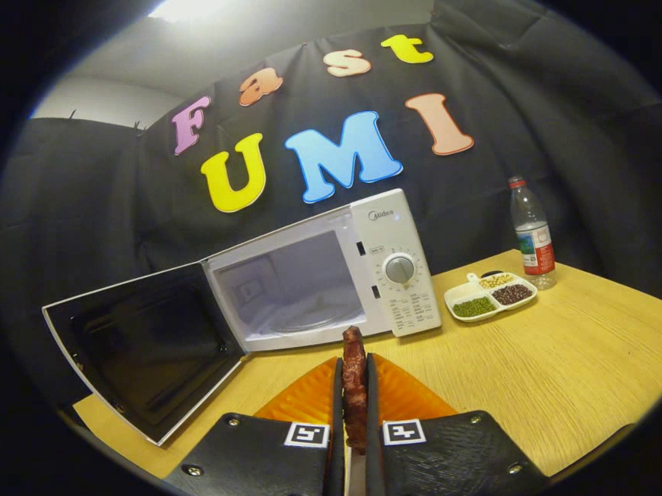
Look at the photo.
### Need depth of the food located at (354,382) from the camera. Reply in plain English.
In this image, the depth of the food located at (354,382) is roughly 10.1 cm.

### Check whether the distance from the camera to the spot at pixel (507,191) exceeds 30 cm.
yes

### Camera-to-white microwave located at (348,268) range? Reply in plain English.
Measured from the camera, the white microwave located at (348,268) is 34.8 cm away.

### Could you estimate how far the white divided dish located at (491,297) is from the camera? Reply in plain English.
Looking through the camera, the white divided dish located at (491,297) is about 34.5 cm away.

### From the camera, how far is the spot at pixel (434,128)? Reply in plain English.
The estimated depth of the spot at pixel (434,128) from the camera is 71.9 cm.

### whats closer to the camera the spot at pixel (254,419) or the spot at pixel (401,301)
Reply in plain English.
Checking the spot at pixel (254,419) against the spot at pixel (401,301), the one with less depth is the spot at pixel (254,419).

### Using depth, how far is the white microwave located at (348,268) from the white divided dish located at (491,297)? Reply in plain English.
distance from the white microwave located at (348,268) to the white divided dish located at (491,297) is roughly 24.8 cm

### From this vantage point, how far off is the spot at pixel (341,212)? Reply in plain English.
In this image, the depth of the spot at pixel (341,212) is roughly 35.0 cm.

